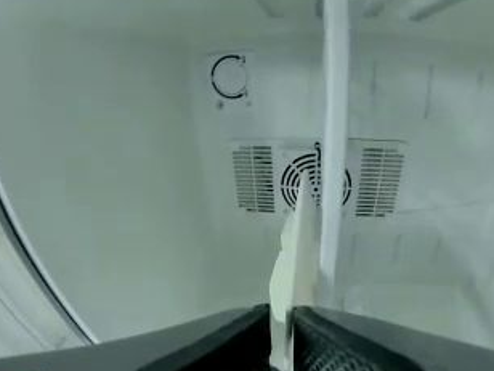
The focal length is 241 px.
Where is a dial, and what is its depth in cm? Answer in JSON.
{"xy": [230, 74], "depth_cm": 26.2}
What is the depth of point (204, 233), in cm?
33.9
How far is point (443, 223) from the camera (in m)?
0.298
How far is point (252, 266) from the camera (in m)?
0.375
